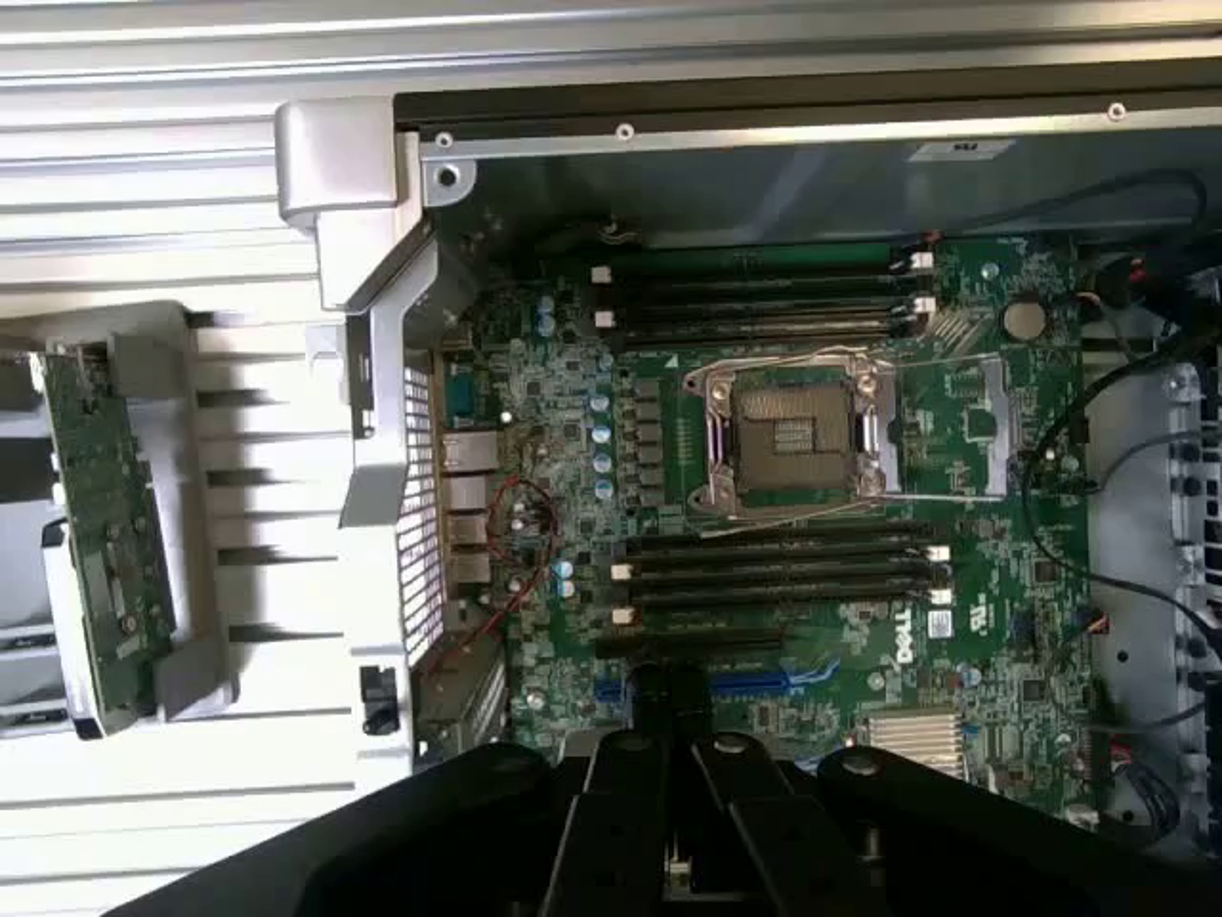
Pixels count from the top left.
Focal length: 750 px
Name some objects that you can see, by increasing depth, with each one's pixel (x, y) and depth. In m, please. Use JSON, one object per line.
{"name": "black cable", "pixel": [1188, 180], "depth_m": 0.266}
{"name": "green circuit board", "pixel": [109, 501], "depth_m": 0.317}
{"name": "black cable", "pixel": [1161, 803], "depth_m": 0.354}
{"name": "silver heatsink", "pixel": [930, 738], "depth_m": 0.357}
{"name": "green circuit board", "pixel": [617, 440], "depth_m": 0.358}

